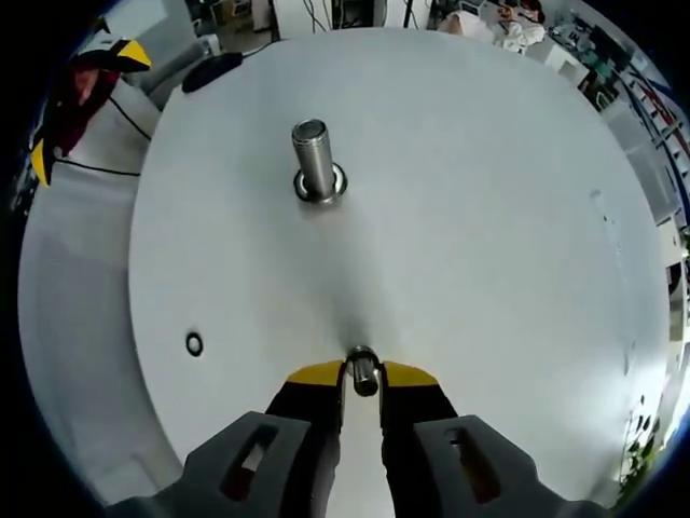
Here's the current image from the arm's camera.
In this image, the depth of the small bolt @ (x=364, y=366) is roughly 123 mm.
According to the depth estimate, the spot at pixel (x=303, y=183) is 147 mm from the camera.
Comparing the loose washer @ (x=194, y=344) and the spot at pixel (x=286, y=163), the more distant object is the spot at pixel (x=286, y=163).
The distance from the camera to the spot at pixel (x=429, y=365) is 135 mm.
